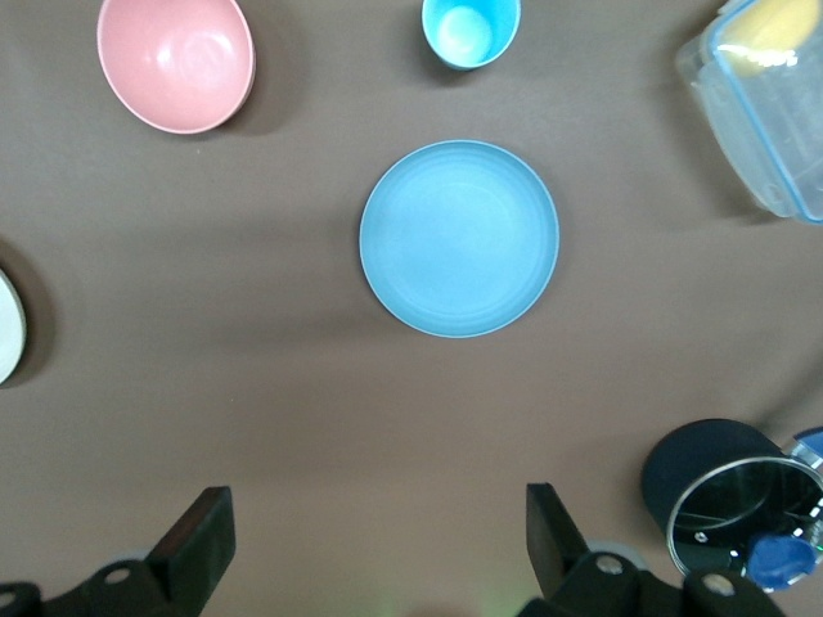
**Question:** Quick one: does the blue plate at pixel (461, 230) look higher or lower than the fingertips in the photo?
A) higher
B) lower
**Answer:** A

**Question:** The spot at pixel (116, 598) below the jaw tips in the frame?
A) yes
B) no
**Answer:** A

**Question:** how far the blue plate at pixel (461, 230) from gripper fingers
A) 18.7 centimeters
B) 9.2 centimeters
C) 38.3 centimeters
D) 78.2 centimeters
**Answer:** C

